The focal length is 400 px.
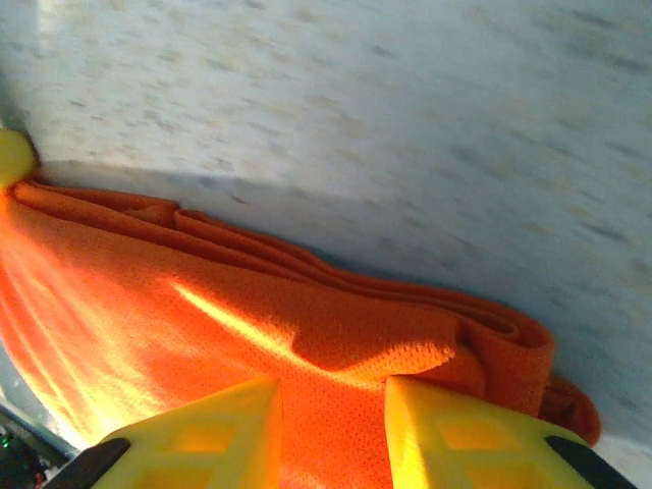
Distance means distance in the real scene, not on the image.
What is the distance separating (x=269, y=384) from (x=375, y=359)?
23mm

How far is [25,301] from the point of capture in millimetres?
182

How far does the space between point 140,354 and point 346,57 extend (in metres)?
0.125

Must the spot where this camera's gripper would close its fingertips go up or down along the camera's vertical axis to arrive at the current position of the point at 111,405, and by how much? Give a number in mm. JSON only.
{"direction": "down", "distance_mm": 40}

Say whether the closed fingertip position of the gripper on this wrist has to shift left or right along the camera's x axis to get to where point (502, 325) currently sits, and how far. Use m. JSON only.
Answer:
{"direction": "right", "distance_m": 0.035}

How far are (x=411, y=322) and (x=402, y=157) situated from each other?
0.035 metres

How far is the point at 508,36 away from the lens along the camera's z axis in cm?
6.5

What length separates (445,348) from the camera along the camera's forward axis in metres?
0.080

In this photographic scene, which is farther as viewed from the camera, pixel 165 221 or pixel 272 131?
pixel 165 221

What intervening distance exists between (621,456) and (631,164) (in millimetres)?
63

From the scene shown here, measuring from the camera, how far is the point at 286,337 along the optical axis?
0.096 metres

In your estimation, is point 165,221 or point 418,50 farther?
point 165,221

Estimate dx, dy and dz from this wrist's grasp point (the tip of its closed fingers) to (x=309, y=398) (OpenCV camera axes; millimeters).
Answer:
(-6, 6, 14)

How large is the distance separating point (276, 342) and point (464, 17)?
7.9 centimetres

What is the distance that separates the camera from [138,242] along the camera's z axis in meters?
0.124

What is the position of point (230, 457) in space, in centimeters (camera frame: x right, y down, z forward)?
(-1.4, 3.1, 5.9)

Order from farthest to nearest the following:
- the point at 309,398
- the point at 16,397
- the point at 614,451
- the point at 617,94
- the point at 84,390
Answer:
the point at 16,397 → the point at 84,390 → the point at 309,398 → the point at 614,451 → the point at 617,94

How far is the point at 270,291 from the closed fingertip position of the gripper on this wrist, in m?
0.029

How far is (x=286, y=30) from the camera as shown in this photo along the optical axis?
0.084m

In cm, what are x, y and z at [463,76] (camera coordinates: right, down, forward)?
(2.4, -3.1, 7.1)

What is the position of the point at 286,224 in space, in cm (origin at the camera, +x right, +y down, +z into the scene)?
(-1.1, -0.6, 10.7)

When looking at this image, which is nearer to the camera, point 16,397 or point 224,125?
point 224,125

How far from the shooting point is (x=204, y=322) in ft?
0.378

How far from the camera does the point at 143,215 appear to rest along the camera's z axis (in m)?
0.127

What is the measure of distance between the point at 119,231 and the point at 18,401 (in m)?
0.382

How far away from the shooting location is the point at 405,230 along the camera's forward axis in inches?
3.50

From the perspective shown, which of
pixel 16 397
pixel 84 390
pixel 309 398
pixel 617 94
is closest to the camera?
pixel 617 94
